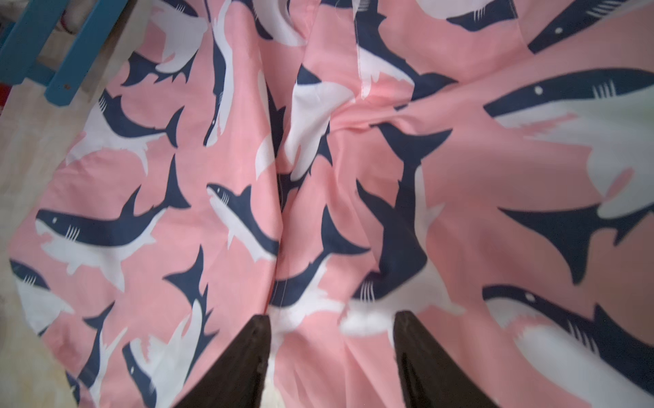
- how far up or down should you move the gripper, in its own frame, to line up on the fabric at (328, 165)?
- Up: 3.1 cm.
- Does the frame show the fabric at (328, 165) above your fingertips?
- Yes.
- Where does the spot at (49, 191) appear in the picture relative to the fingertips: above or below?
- Above.
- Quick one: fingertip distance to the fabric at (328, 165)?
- About 11.5 cm.
